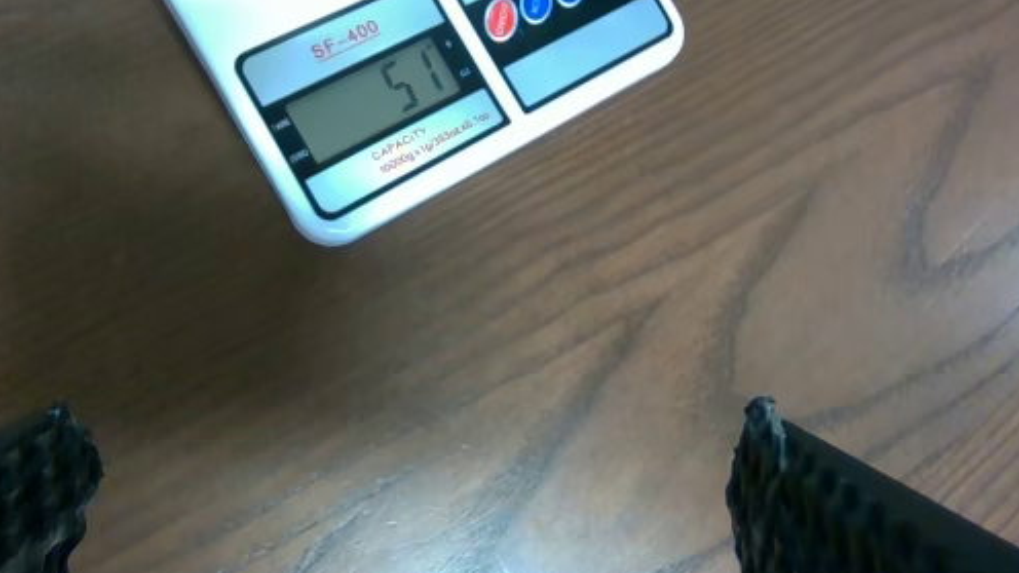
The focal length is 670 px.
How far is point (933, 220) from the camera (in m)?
0.24
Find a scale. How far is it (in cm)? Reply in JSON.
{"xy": [420, 3], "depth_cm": 21.0}
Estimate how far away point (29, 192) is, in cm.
19.3
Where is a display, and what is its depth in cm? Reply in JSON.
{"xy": [405, 83], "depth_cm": 20.4}
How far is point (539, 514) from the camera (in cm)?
19.2
